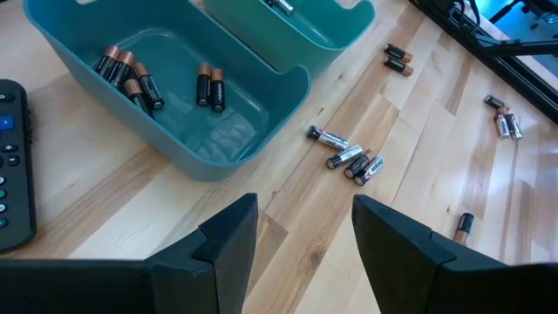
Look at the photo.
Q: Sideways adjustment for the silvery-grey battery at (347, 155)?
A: I'd say 6.6 cm right.
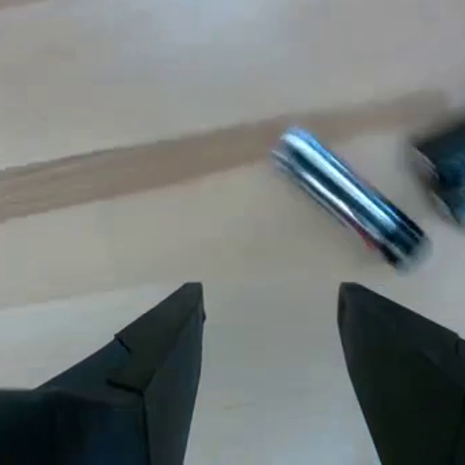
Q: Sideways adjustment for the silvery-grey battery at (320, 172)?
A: I'd say 1.8 cm right.
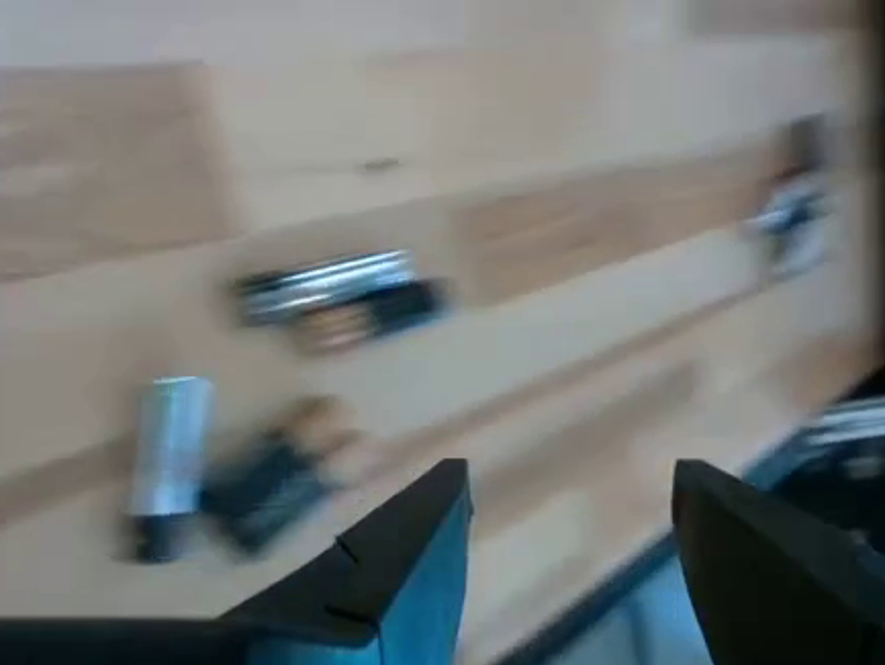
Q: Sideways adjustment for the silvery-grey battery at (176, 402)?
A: I'd say 10.1 cm left.
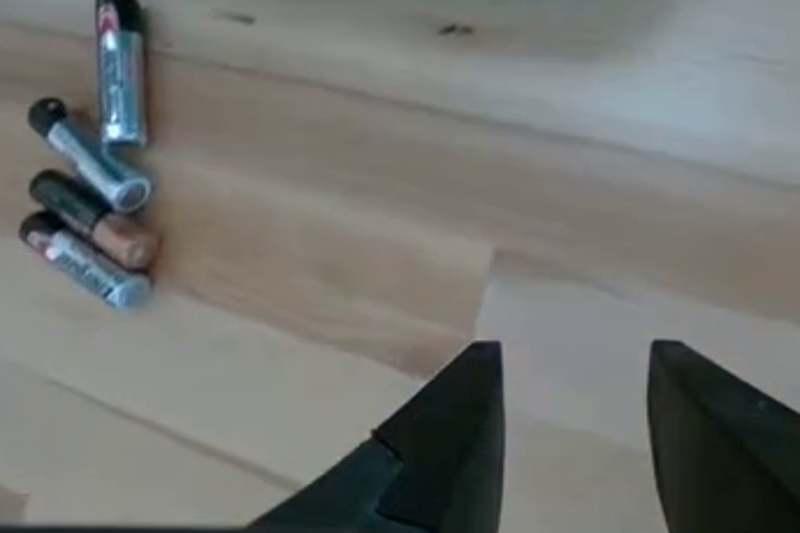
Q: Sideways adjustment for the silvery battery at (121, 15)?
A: I'd say 13.6 cm left.
